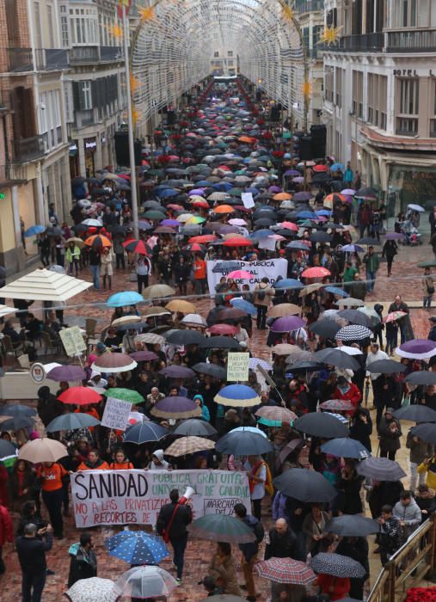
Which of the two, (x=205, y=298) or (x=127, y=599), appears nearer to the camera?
(x=127, y=599)

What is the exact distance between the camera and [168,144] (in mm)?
64625

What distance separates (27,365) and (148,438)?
7.05 meters

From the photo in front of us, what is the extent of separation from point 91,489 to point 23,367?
7.22 metres

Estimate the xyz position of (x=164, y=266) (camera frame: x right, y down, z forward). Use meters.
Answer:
(-1.40, -0.92, 27.09)

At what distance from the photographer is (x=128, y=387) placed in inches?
647

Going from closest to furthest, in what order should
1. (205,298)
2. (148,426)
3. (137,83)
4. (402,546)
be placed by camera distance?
(402,546) < (148,426) < (205,298) < (137,83)

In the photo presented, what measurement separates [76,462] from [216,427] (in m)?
2.72

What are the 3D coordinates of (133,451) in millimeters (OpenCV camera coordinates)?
(-1157, 2060, 14156)

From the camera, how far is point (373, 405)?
1778 cm

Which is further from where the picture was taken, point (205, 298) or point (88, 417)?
point (205, 298)

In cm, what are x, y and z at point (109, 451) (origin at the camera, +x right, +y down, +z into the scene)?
(-153, 213, 1454)

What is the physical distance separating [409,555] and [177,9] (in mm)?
51699

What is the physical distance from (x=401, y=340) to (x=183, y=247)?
356 inches

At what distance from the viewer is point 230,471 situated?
1316 cm

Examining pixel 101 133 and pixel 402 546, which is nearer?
pixel 402 546

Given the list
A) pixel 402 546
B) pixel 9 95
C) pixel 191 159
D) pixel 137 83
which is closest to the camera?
pixel 402 546

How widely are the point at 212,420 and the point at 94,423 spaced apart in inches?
88.3

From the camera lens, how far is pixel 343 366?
16250mm

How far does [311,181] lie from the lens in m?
44.0

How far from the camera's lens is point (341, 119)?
2160 inches

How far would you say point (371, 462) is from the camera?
12.5 metres

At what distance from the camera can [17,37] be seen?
3356cm
